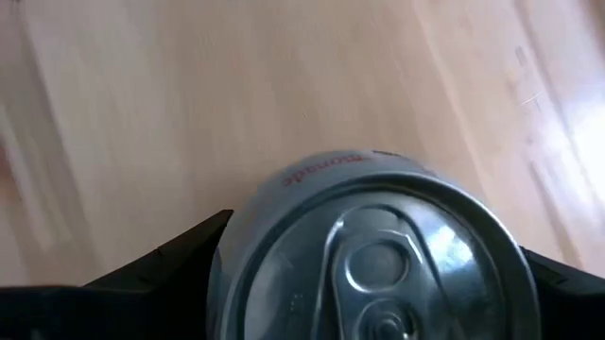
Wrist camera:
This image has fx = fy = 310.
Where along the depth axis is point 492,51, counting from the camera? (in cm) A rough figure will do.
I'd estimate 25 centimetres.
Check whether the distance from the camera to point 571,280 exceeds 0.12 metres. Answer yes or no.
No.
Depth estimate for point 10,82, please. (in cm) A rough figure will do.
Point 10,82 sits about 20 centimetres away.
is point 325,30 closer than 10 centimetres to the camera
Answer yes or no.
No.
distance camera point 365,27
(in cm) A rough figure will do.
Maybe 19 centimetres.
